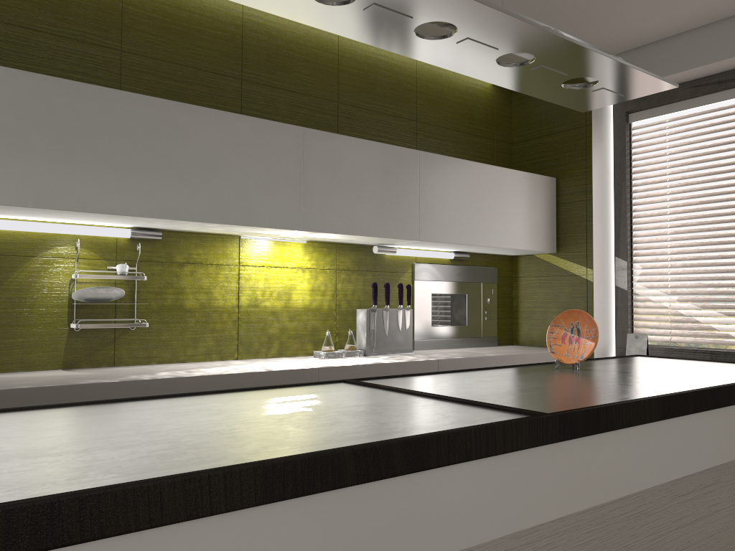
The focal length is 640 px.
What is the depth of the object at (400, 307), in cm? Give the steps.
Opposite edges: (400, 283), (400, 331)
Physical size ≈ 24.0 cm
Size in the image = 331 − 283 = 48 px
Depth = focal length × physical size ÷ size in the image = 640 × 24.0 ÷ 48 = 320.0 cm
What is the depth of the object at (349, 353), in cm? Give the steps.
Opposite edges: (334, 351), (364, 351)
Physical size ≈ 14.0 cm
Size in the image = 364 − 334 = 30 px
Depth = focal length × physical size ÷ size in the image = 640 × 14.0 ÷ 30 = 298.7 cm
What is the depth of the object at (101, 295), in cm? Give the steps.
Opposite edges: (71, 296), (125, 292)
Physical size ≈ 19.8 cm
Size in the image = √((125 − 71)² + (296 − 292)²) = 54 px
Depth = focal length × physical size ÷ size in the image = 640 × 19.8 ÷ 54 = 234.7 cm
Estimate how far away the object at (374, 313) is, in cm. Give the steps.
Opposite edges: (374, 282), (371, 350)
Physical size ≈ 32.5 cm
Size in the image = √((374 − 371)² + (350 − 282)²) = 68 px
Depth = focal length × physical size ÷ size in the image = 640 × 32.5 ÷ 68 = 305.9 cm
